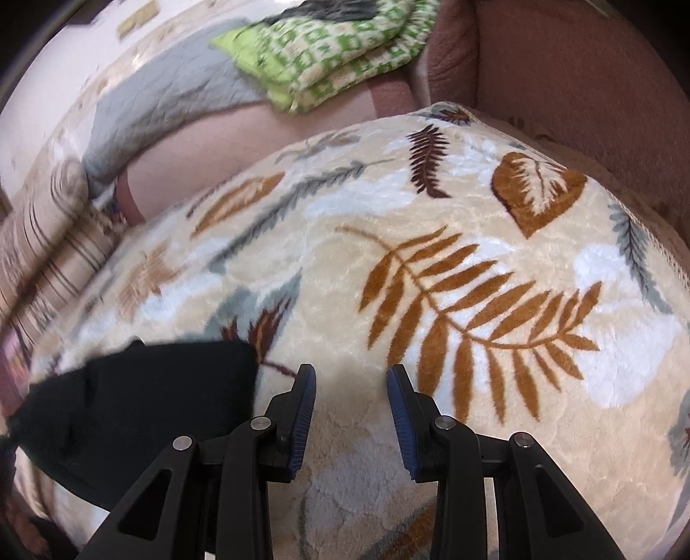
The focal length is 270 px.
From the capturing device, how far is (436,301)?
0.15 meters

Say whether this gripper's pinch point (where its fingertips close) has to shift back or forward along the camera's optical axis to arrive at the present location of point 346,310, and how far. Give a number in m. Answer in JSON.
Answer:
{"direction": "forward", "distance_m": 0.027}

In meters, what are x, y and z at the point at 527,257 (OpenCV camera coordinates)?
(0.127, -0.033, 0.155)

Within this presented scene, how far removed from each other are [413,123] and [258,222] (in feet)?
1.08

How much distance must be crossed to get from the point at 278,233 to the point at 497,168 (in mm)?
254

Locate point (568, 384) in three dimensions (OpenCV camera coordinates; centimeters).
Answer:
(11.1, 4.0, 9.5)

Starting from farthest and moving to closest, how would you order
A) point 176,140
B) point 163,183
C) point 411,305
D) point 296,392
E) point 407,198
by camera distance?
1. point 163,183
2. point 176,140
3. point 407,198
4. point 411,305
5. point 296,392

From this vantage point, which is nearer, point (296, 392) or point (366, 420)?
point (296, 392)

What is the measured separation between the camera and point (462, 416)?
0.11m

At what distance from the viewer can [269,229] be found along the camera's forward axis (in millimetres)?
260

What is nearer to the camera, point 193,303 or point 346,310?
point 346,310

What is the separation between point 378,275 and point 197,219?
0.33m

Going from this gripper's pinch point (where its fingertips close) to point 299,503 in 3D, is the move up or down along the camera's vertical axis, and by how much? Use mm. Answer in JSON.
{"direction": "down", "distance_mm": 57}

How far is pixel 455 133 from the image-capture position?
0.30 m

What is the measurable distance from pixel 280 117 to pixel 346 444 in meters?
0.58

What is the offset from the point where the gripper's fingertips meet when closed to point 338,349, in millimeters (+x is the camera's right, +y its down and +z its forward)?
(-6, -12, 16)

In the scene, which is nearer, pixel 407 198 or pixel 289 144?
pixel 407 198

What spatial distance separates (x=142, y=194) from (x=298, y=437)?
0.73m

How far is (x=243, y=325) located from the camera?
183 mm

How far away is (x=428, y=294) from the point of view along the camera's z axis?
0.510 feet

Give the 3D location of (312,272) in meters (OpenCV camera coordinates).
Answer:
(-0.024, -0.022, 0.181)

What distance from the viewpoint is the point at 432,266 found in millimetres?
169

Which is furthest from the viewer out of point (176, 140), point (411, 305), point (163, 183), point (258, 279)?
point (163, 183)

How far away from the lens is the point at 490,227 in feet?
0.60

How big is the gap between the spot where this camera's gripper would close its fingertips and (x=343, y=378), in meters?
0.006

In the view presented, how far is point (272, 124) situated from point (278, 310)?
0.48 m

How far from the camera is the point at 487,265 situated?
0.16 meters
